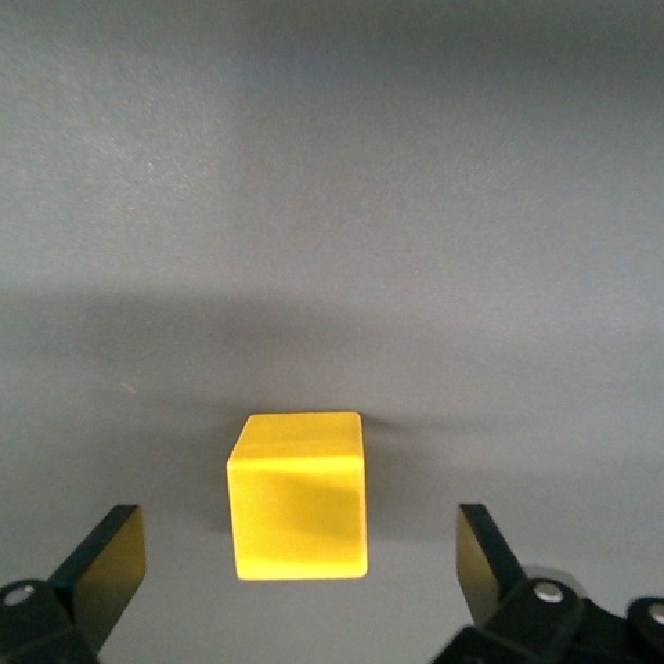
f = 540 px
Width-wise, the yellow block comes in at 2.0 inches.
